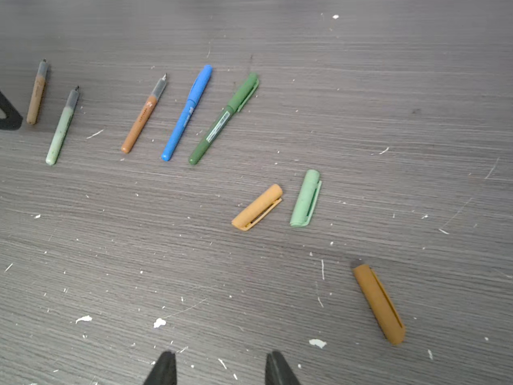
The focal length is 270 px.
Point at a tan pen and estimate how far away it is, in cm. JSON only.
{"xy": [154, 98], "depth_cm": 35.4}
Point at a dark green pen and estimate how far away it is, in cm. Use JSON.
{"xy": [246, 91], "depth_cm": 33.2}
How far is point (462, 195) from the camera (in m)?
0.251
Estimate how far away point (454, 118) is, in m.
0.285
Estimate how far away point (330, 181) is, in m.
0.278
